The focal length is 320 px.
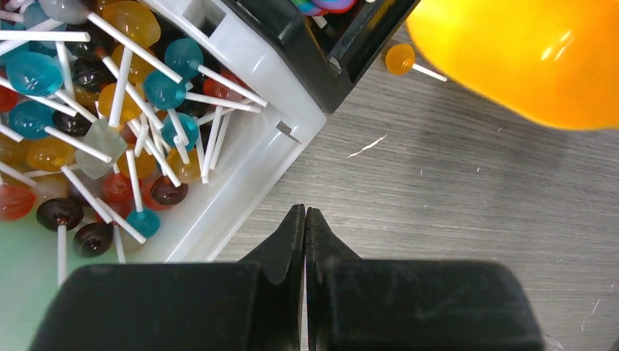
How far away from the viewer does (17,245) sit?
0.395 ft

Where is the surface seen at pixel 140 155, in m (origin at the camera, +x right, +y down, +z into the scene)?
(-0.067, -0.009, 0.125)

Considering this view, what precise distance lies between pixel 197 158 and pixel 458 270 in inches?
4.48

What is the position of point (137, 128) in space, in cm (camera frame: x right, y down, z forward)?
(-6.3, -1.8, 11.5)

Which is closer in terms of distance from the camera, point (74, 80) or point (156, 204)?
point (74, 80)

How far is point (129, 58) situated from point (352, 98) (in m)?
0.104

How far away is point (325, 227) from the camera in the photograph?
0.118 m

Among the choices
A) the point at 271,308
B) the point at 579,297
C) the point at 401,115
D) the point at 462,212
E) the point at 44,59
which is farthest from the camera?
the point at 579,297

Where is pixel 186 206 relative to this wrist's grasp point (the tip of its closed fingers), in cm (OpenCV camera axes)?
(-4.9, -0.6, -1.8)

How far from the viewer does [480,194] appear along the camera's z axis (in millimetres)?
213

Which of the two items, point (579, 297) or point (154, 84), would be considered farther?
point (579, 297)

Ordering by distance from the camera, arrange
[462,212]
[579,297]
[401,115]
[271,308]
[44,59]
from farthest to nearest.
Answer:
[579,297] → [462,212] → [401,115] → [44,59] → [271,308]

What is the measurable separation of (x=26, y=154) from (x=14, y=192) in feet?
0.051

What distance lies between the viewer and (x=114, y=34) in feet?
0.313

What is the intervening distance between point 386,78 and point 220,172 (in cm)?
10.1

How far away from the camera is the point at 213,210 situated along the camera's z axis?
4.88 inches

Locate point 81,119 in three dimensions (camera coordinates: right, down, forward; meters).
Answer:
(-0.088, -0.022, 0.121)

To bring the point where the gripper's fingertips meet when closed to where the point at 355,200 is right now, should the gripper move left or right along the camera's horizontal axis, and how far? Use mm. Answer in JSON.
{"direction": "right", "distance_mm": 30}

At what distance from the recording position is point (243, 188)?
12.6 cm

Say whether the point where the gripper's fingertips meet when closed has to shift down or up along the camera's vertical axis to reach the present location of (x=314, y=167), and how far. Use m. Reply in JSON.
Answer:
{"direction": "up", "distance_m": 0.023}

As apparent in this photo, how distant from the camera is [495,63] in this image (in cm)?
16.7

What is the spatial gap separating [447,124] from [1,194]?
212 mm

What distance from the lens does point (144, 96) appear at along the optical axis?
0.113m

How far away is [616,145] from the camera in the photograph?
9.14 inches

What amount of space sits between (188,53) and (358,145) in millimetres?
98

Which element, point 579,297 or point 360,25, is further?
point 579,297

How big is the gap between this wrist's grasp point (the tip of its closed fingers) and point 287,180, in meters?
0.029
